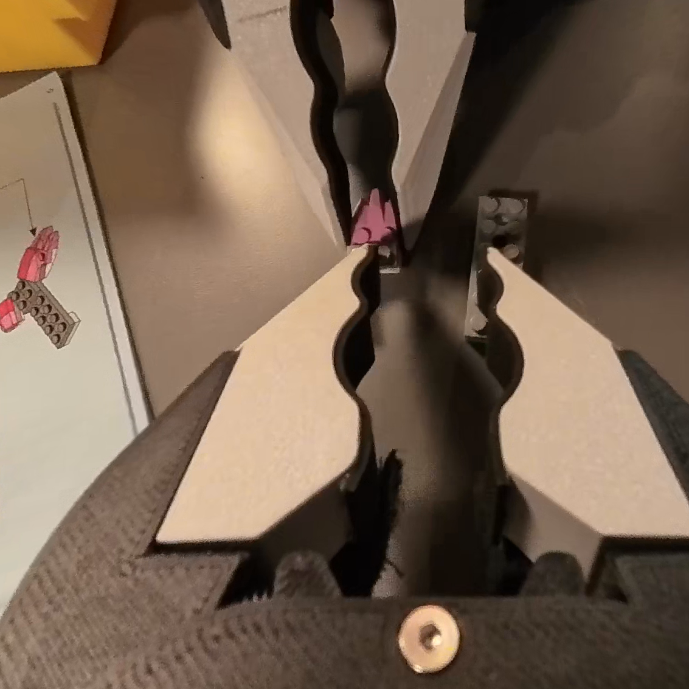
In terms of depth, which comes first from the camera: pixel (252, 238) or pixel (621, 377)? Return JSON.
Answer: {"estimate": "pixel (621, 377)"}
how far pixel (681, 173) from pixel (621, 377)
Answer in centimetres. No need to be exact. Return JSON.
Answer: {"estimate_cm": 11}
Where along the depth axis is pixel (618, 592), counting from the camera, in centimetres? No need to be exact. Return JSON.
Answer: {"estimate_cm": 6}
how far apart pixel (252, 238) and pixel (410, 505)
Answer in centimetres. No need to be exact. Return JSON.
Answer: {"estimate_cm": 11}
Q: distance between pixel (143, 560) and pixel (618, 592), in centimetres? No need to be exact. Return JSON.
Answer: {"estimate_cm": 6}
